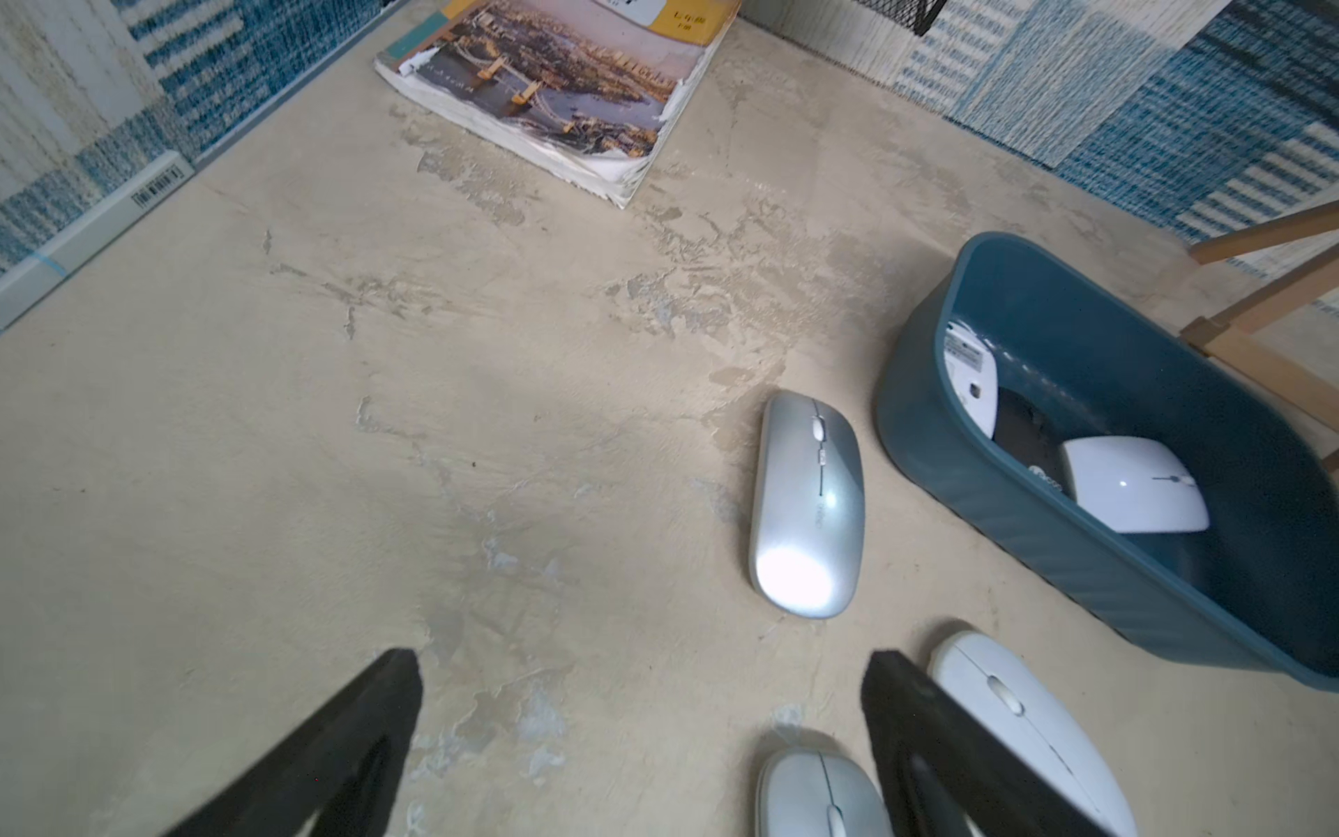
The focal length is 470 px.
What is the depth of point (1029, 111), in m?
0.457
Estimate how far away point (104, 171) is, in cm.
25.8
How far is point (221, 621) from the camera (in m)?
0.170
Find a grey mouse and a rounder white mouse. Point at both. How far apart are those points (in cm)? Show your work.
Grey mouse: at (806, 545), depth ≈ 21.3 cm
Rounder white mouse: at (978, 669), depth ≈ 21.9 cm
Difference across the image ≈ 10.0 cm
Depth difference = 21.9 - 21.3 = 0.6 cm
Distance = sqrt(difference across the image^2 + depth difference^2) = sqrt(10.0^2 + 0.6^2) = 10.0 cm
